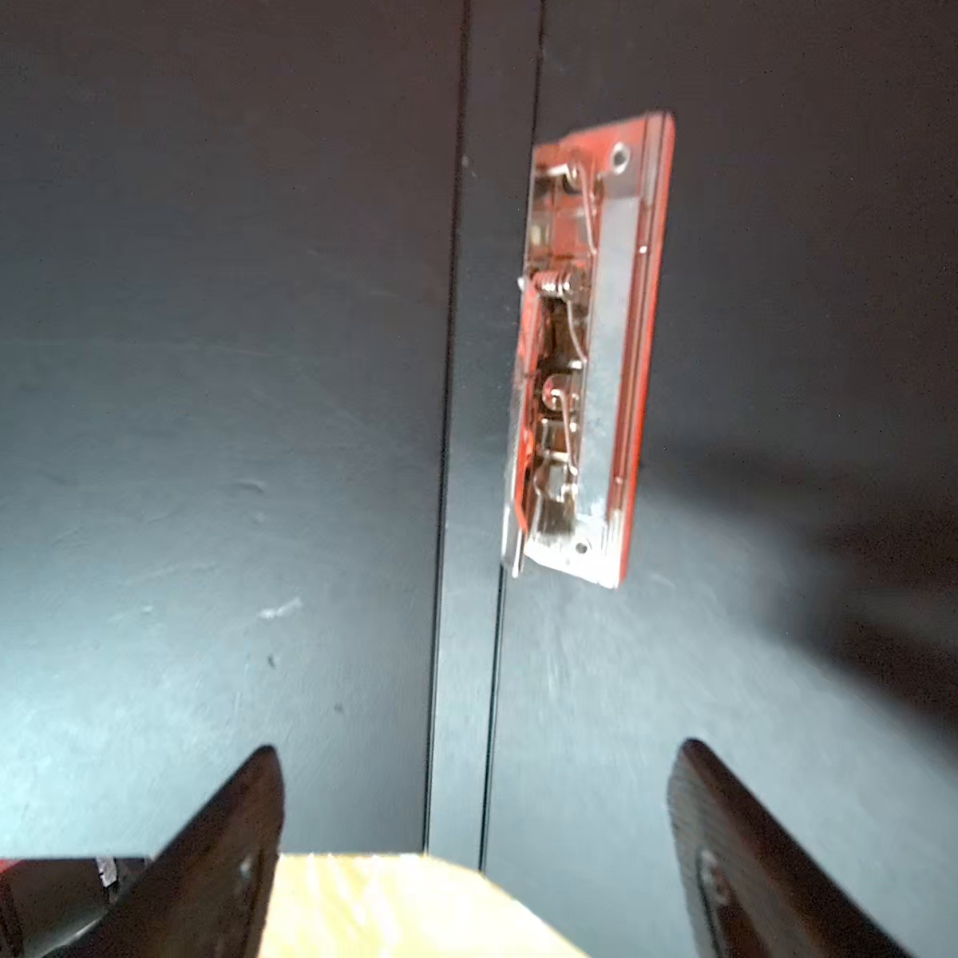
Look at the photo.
how far ahead along the gripper direction is the metal clip
Measure in cm. Answer in JSON.
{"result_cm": 6.4}

Give me the in-plane correction for aiming the gripper at the metal clip. Measure in cm. Answer in JSON. Use signs: + is left and down.
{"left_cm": -2.7, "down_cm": -5.1}

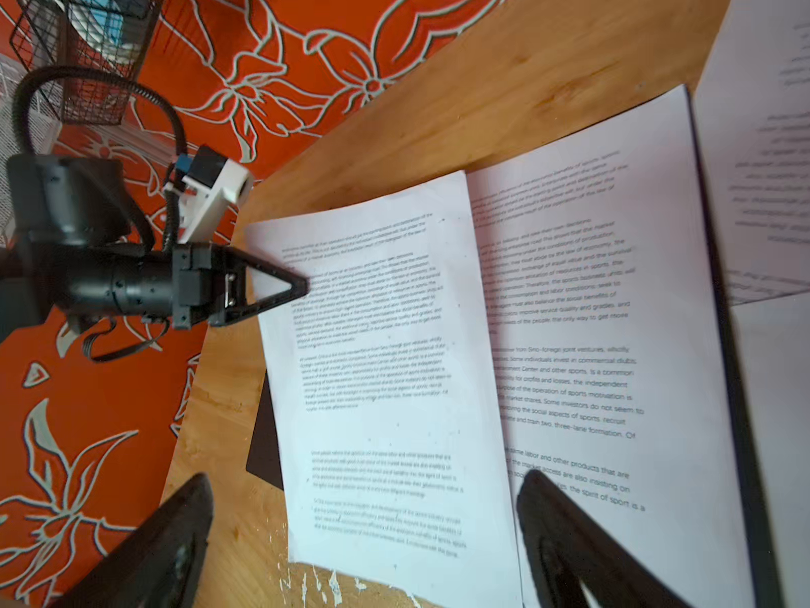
how far ahead along the gripper direction is the top sheet @ (x=382, y=369)
Measure in cm. Answer in JSON.
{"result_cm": 18.0}

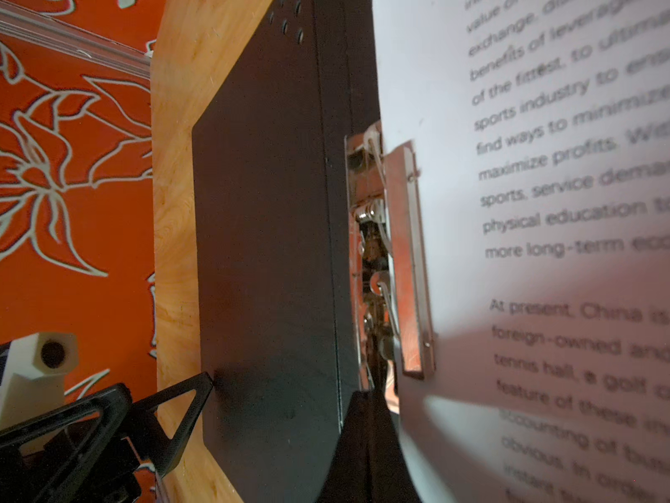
how far ahead along the gripper direction is the clip
Measure in cm. Answer in JSON.
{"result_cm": 1.9}

